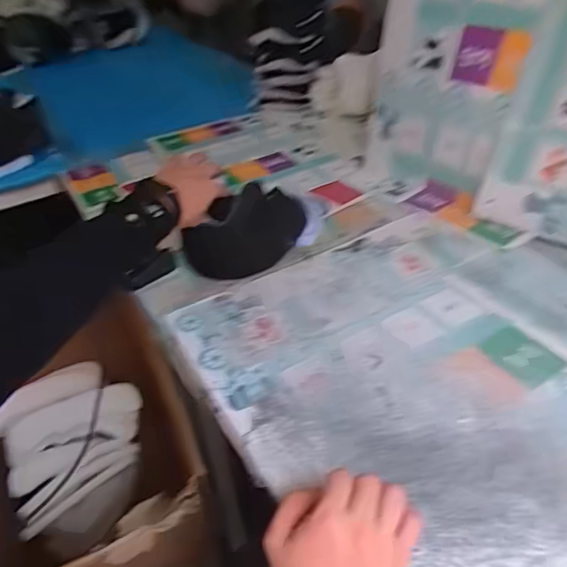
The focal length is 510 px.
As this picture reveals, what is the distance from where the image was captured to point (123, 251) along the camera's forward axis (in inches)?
20.62

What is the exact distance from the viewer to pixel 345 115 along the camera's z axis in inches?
50.88

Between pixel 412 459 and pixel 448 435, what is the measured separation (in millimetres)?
51

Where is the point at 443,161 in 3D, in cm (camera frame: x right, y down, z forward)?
(28.8, -21.9, 90.8)

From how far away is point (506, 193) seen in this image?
80.8 cm

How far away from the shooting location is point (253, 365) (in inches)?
24.89

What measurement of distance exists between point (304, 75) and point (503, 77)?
659mm

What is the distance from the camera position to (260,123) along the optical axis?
132.2cm

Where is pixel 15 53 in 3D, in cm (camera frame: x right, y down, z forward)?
(-109.6, -93.9, 206.8)

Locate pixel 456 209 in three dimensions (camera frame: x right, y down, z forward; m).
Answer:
(0.299, -0.129, 0.873)

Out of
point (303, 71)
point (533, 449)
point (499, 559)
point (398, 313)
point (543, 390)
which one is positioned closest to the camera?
point (499, 559)

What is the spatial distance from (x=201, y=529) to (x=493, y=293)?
79.6cm

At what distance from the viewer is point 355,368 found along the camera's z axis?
2.019 feet

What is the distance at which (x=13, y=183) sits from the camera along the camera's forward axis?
1176 millimetres

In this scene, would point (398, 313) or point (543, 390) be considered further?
point (398, 313)

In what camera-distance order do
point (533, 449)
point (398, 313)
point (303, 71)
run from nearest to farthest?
point (533, 449) → point (398, 313) → point (303, 71)

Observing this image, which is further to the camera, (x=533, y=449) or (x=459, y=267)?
(x=459, y=267)

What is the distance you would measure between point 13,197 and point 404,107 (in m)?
0.900

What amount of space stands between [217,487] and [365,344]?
2.009 ft

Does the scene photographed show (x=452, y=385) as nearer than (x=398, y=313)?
Yes

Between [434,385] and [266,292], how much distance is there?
0.279 m

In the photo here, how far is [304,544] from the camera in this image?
403mm

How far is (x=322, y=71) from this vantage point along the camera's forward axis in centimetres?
132.6
